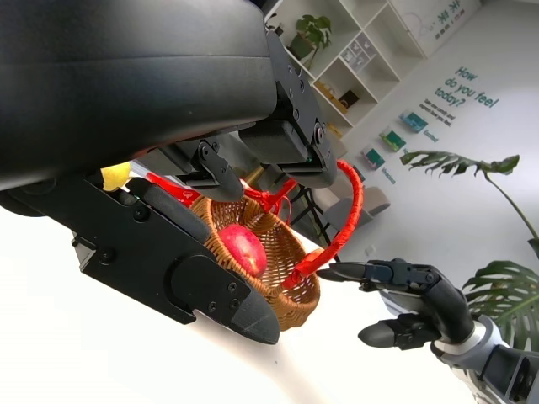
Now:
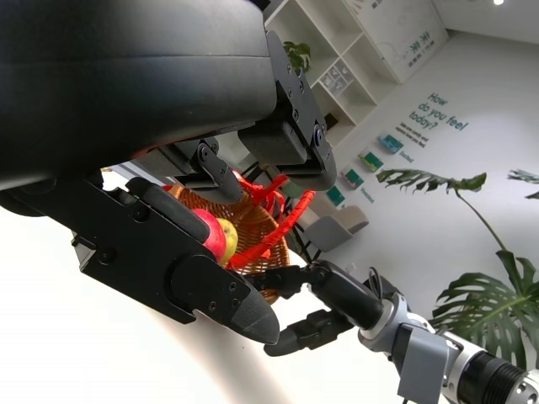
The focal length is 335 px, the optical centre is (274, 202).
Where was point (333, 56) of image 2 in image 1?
[355, 30]
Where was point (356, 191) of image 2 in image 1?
[377, 171]
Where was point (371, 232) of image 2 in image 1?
[392, 215]
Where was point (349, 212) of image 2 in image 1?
[370, 193]
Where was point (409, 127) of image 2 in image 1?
[434, 104]
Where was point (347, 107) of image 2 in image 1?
[368, 83]
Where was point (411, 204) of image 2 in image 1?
[435, 186]
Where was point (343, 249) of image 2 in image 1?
[363, 231]
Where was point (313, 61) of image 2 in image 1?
[334, 36]
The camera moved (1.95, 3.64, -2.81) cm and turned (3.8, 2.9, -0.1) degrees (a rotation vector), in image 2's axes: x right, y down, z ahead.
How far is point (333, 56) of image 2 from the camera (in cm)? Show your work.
In image 1: (355, 30)
Lens distortion: small
Without the rotation = (355, 30) rotated by (-3.8, -2.9, 0.1) degrees = (335, 59)
Parallax in y = 59 - 56 = 3 px, too small to triangulate
Estimated depth ≈ 373.0 cm
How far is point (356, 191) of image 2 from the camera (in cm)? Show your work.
In image 1: (377, 171)
Lens distortion: small
Without the rotation = (377, 171) rotated by (-3.8, -2.9, 0.1) degrees = (358, 194)
Parallax in y = 194 - 191 = 3 px, too small to triangulate
Estimated depth ≈ 357.0 cm
